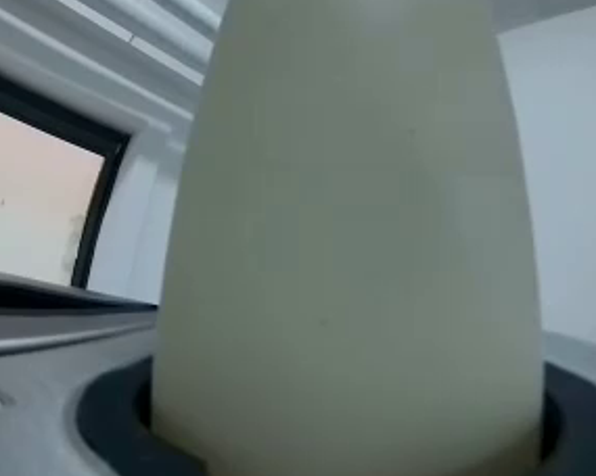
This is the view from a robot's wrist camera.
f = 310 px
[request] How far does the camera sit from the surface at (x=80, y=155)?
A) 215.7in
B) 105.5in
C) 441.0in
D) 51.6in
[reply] D
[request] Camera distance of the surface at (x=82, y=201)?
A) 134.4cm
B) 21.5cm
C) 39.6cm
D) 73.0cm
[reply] A
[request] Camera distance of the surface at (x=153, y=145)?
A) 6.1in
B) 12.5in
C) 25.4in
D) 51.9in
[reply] D
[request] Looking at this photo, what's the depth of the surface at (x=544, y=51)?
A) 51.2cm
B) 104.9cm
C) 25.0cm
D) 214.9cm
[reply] B
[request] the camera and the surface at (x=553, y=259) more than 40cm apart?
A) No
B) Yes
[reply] B
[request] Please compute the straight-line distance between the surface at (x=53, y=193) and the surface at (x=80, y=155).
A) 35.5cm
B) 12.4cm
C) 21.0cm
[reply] C
